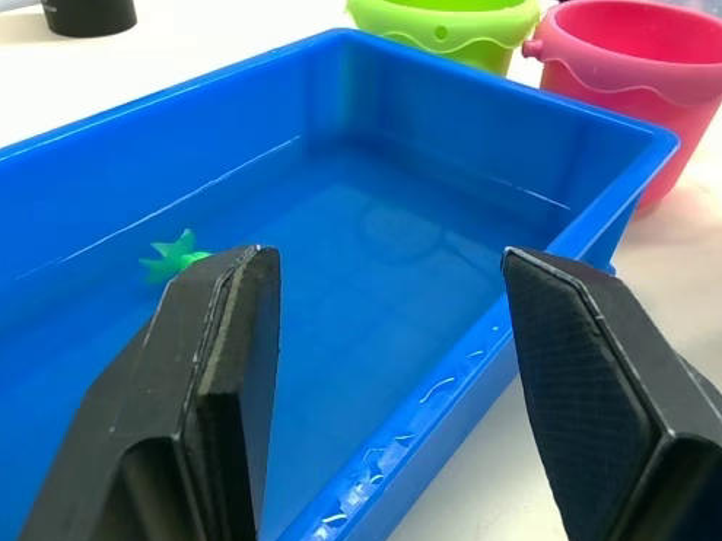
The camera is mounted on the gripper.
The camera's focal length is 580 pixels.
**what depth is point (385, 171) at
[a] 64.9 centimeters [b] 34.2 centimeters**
[b] 34.2 centimeters

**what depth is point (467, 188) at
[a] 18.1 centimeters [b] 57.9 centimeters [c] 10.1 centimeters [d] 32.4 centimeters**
[d] 32.4 centimeters

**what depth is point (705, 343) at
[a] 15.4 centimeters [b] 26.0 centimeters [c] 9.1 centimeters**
[b] 26.0 centimeters

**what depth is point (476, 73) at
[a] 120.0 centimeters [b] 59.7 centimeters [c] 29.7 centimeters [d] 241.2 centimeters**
[c] 29.7 centimeters

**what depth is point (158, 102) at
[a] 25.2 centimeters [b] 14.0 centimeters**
[a] 25.2 centimeters

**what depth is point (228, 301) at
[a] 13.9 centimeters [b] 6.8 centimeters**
[b] 6.8 centimeters

